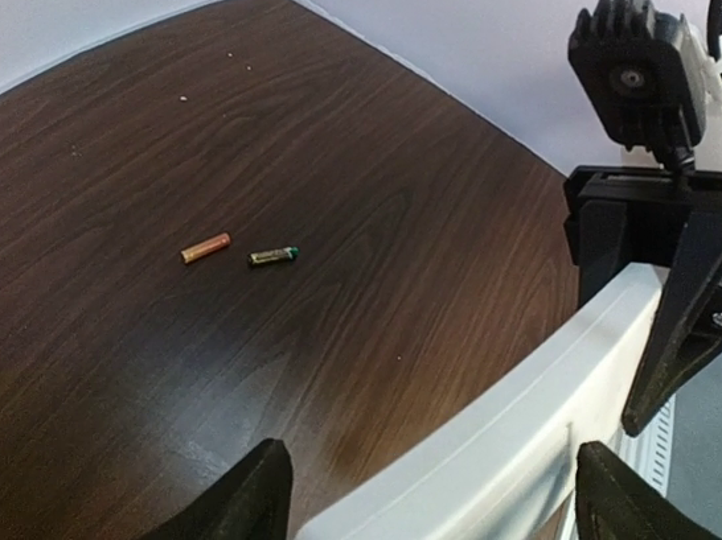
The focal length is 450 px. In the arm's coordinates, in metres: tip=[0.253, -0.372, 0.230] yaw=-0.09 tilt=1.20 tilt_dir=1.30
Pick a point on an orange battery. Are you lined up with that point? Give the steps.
Orange battery: at (200, 250)
Spot straight below the gripper: (432, 467)
Error right in the image ≈ -0.110 m
Error up in the image ≈ 0.187 m
Image right, in the arm's axes = (cos(yaw), sin(yaw)) = (cos(-0.09), sin(-0.09)) = (0.996, -0.090)
Image up, in the arm's axes = (-sin(yaw), cos(yaw)) = (0.090, 0.996)
Move = error right × image right + error up × image up = -0.110 × (0.996, -0.090) + 0.187 × (0.090, 0.996) = (-0.093, 0.196) m
Target = tip + move = (0.253, -0.372) + (-0.093, 0.196) = (0.160, -0.176) m
Length of the move = √((-0.093)² + 0.196²) = 0.217 m
Lined up (within 0.02 m)? 0.217 ≥ 0.02, so no
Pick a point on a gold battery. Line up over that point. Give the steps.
Gold battery: at (282, 255)
Spot straight below the gripper: (432, 467)
Error right in the image ≈ -0.044 m
Error up in the image ≈ 0.206 m
Image right, in the arm's axes = (cos(yaw), sin(yaw)) = (cos(-0.09), sin(-0.09)) = (0.996, -0.090)
Image up, in the arm's axes = (-sin(yaw), cos(yaw)) = (0.090, 0.996)
Move = error right × image right + error up × image up = -0.044 × (0.996, -0.090) + 0.206 × (0.090, 0.996) = (-0.025, 0.209) m
Target = tip + move = (0.253, -0.372) + (-0.025, 0.209) = (0.228, -0.163) m
Length of the move = √((-0.025)² + 0.209²) = 0.210 m
Lined up already (within 0.02 m)? 0.210 ≥ 0.02, so no
